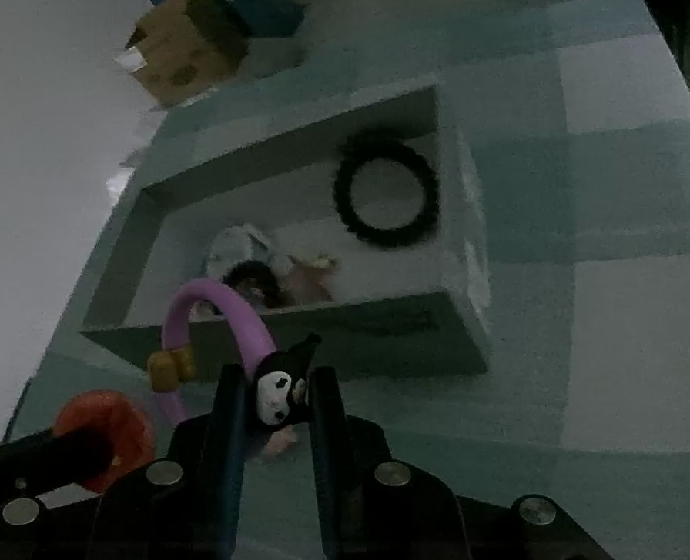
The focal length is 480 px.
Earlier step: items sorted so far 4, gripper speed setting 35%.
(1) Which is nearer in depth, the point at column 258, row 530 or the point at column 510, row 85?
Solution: The point at column 258, row 530.
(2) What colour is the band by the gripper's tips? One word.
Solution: Purple
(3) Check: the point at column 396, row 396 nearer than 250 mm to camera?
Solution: Yes.
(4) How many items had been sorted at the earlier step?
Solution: 4 items
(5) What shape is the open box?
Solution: Rectangular, with low sides
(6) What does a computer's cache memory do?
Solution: Stores often-used data for quick access
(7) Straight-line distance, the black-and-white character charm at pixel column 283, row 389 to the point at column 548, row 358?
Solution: 105 mm.
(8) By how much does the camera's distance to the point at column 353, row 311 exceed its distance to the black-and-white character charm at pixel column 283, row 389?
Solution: 33 mm.
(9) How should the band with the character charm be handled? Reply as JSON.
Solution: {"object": "band with character charm", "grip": "gentle but secure", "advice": "lift it clear of the box wall and avoid crushing or pulling off the charm"}
